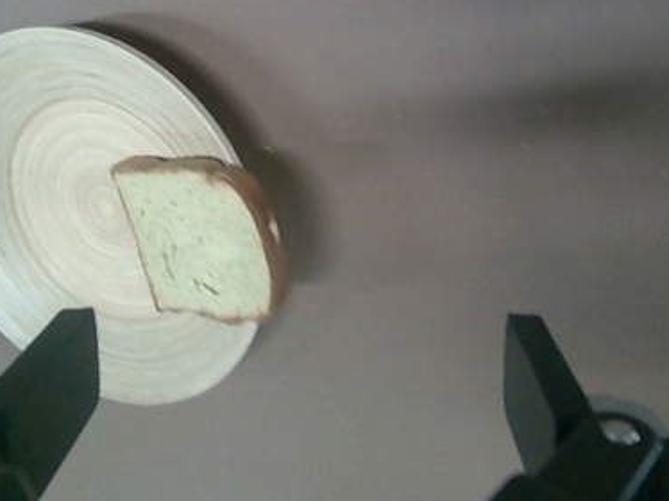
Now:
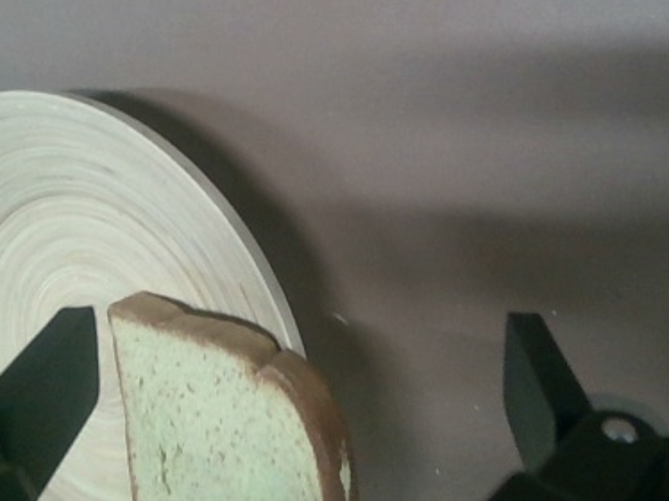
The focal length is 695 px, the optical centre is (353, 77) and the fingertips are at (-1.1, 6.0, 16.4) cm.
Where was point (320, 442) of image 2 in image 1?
[255, 210]
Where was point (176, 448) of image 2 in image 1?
[171, 246]
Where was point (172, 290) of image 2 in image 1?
[152, 150]
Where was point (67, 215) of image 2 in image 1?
[69, 114]
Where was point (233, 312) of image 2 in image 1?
[194, 153]
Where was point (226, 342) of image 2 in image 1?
[190, 167]
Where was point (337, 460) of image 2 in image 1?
[267, 219]
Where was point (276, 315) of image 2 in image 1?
[221, 148]
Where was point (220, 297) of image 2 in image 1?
[184, 146]
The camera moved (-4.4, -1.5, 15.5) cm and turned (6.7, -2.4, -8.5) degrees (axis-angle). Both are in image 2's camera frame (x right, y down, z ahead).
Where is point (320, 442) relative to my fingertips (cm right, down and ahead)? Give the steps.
Match in image 1: (255, 210)
Lens distortion: small
Without the rotation = (255, 210) rotated by (-6.7, 2.4, 8.5) degrees = (257, 281)
Disparity in y = 281 - 442 = -161 px
Pixels from centre = 281 - 77 = 204 px
Depth = (focal length * move down - pixels from centre * move ahead) / disparity = (695 * (-1.5) - 204 * 15.5) / (-161) = (-1042.5 - 3162) / (-161) = -4204.5 / (-161) = 26.1 cm
Right of the camera = (x - centre x) * depth / focal length = (320 - 353) * 26.1 / 695 = -1.2 cm
Down from the camera = (y - centre y) * depth / focal length = (442 - 77) * 26.1 / 695 = 13.7 cm
Offset = (right, down, depth) - fingertips = (-1.2, 13.7, 26.1) - (-1.1, 6.0, 16.4) = (-0.1, 7.7, 9.7) cm
Is that point where the fingertips would close? no
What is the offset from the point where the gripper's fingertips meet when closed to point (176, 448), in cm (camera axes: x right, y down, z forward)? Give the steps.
Match in image 1: (171, 246)
Lens distortion: small
Without the rotation = (171, 246) rotated by (-6.7, 2.4, 8.5) degrees = (167, 305)
Disparity in y = 305 - 448 = -143 px
Pixels from centre = 305 - 77 = 228 px
Depth = (focal length * move down - pixels from centre * move ahead) / disparity = (695 * (-1.5) - 228 * 15.5) / (-143) = (-1042.5 - 3534) / (-143) = -4576.5 / (-143) = 32.0 cm
Right of the camera = (x - centre x) * depth / focal length = (176 - 353) * 32.0 / 695 = -8.1 cm
Down from the camera = (y - centre y) * depth / focal length = (448 - 77) * 32.0 / 695 = 17.1 cm
Offset = (right, down, depth) - fingertips = (-8.1, 17.1, 32.0) - (-1.1, 6.0, 16.4) = (-7.0, 11.1, 15.6) cm
Is that point where the fingertips would close? no
